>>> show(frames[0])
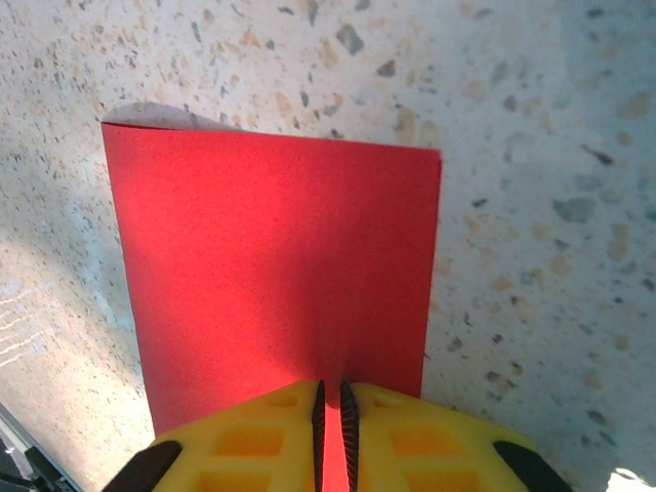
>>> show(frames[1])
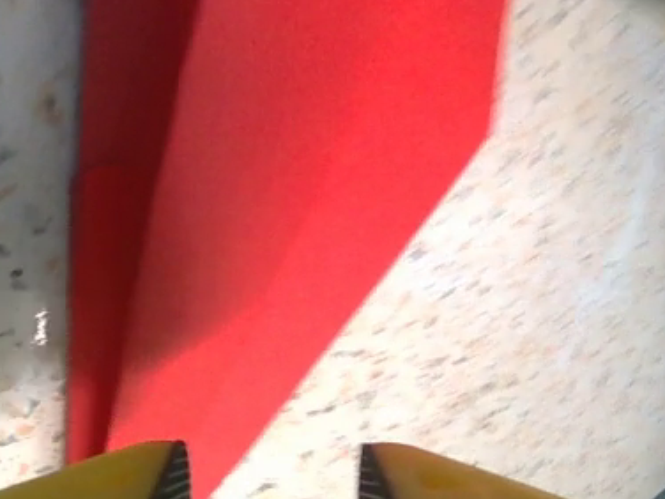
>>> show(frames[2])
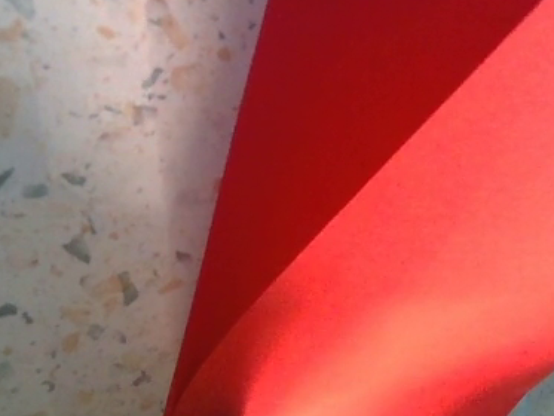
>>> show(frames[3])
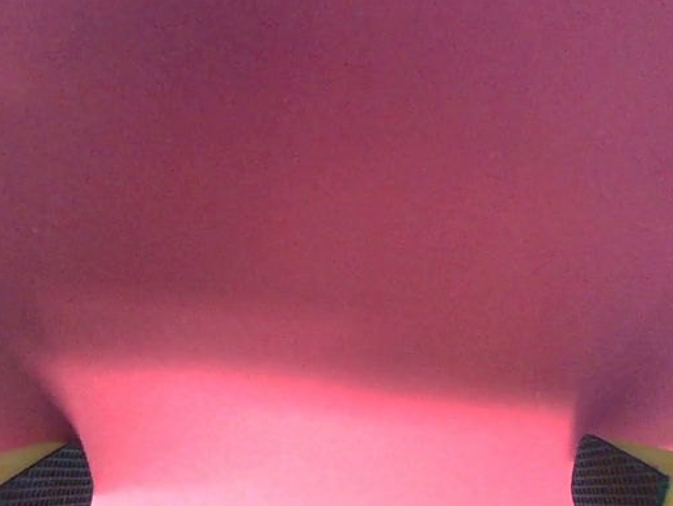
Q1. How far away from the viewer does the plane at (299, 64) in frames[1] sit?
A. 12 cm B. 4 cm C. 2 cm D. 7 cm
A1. A. 12 cm

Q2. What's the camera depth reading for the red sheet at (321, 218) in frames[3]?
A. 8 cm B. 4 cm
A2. A. 8 cm

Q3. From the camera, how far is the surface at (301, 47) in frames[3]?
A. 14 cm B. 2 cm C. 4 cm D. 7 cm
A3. D. 7 cm

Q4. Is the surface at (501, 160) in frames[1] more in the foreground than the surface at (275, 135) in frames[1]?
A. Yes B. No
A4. B. No

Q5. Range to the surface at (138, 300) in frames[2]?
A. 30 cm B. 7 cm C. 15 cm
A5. B. 7 cm

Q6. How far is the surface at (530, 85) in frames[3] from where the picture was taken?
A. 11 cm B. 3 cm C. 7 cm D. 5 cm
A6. C. 7 cm

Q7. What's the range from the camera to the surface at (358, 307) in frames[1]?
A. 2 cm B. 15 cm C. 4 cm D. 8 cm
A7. B. 15 cm

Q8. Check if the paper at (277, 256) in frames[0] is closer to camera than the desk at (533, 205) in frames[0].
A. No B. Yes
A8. A. No

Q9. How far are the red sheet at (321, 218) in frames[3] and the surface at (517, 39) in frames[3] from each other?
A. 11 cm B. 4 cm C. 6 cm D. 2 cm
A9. B. 4 cm

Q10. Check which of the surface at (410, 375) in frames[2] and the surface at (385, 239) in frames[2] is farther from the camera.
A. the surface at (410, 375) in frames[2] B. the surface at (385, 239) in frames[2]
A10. A. the surface at (410, 375) in frames[2]

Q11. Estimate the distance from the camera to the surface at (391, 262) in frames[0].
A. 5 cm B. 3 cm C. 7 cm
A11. C. 7 cm

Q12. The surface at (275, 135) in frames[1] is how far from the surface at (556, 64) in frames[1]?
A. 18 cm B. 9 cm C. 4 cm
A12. B. 9 cm

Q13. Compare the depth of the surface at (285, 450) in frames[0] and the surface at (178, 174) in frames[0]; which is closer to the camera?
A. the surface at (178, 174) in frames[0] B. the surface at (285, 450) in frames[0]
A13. B. the surface at (285, 450) in frames[0]

